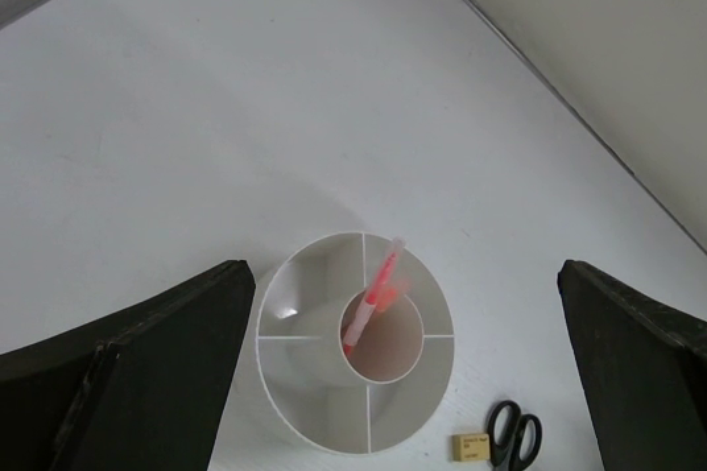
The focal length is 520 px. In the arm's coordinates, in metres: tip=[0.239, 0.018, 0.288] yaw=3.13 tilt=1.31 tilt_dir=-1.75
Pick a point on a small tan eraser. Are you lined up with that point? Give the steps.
Small tan eraser: pixel (470, 447)
Spot straight below the gripper: (210, 358)
Error right in the picture ≈ 0.230 m
Error up in the picture ≈ -0.066 m
Picture right, in the arm's axes = (cos(yaw), sin(yaw)) = (cos(3.13), sin(3.13)) = (-1.000, 0.012)
Picture up, in the arm's axes = (-sin(yaw), cos(yaw)) = (-0.012, -1.000)
Move = error right · picture right + error up · picture up = 0.230 · (-1.000, 0.012) + (-0.066) · (-0.012, -1.000) = (-0.229, 0.069) m
New position = tip + move = (0.239, 0.018) + (-0.229, 0.069) = (0.010, 0.087) m
Distance to move = √((-0.229)² + 0.069²) = 0.239 m
Lined up (within 0.02 m)? 0.239 ≥ 0.02, so no
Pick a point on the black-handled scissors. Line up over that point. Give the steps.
Black-handled scissors: pixel (508, 461)
Spot straight below the gripper: (210, 358)
Error right in the picture ≈ 0.281 m
Error up in the picture ≈ -0.081 m
Picture right, in the arm's axes = (cos(yaw), sin(yaw)) = (cos(3.13), sin(3.13)) = (-1.000, 0.012)
Picture up, in the arm's axes = (-sin(yaw), cos(yaw)) = (-0.012, -1.000)
Move = error right · picture right + error up · picture up = 0.281 · (-1.000, 0.012) + (-0.081) · (-0.012, -1.000) = (-0.280, 0.084) m
New position = tip + move = (0.239, 0.018) + (-0.280, 0.084) = (-0.041, 0.102) m
Distance to move = √((-0.280)² + 0.084²) = 0.292 m
Lined up to begin with (within 0.02 m)? 0.292 ≥ 0.02, so no
